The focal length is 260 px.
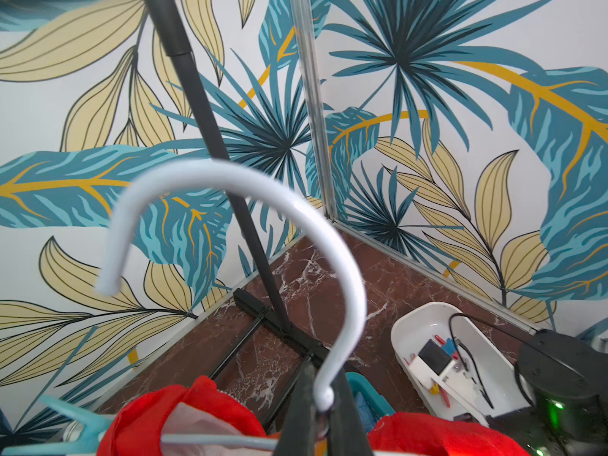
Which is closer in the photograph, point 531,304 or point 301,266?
point 531,304

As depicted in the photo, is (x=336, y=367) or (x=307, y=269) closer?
(x=336, y=367)

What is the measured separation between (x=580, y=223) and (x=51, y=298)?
0.95 m

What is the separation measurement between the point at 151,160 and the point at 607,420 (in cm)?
69.4

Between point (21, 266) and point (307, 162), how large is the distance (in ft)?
2.12

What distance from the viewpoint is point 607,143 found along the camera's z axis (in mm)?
332

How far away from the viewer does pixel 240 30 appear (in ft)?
1.80

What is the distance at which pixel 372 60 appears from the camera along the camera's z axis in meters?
0.54

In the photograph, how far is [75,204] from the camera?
477 mm

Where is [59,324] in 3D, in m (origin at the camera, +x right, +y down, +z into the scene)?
(-0.469, 0.174, 0.527)

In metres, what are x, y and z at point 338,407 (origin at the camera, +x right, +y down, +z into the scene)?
(0.010, 0.047, 0.071)

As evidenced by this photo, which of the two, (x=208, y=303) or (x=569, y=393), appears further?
(x=208, y=303)

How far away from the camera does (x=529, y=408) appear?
0.25 m

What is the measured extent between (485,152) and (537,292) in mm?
321

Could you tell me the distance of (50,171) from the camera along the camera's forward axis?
1.452 feet

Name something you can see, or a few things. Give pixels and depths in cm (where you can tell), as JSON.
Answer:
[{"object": "white coated-wire hanger", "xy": [233, 173]}, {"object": "teal plastic spring clothespin", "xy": [72, 415]}, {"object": "white plastic tub", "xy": [402, 327], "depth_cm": 52.8}]

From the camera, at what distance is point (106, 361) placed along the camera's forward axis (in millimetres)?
613

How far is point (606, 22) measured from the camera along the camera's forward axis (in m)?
0.28
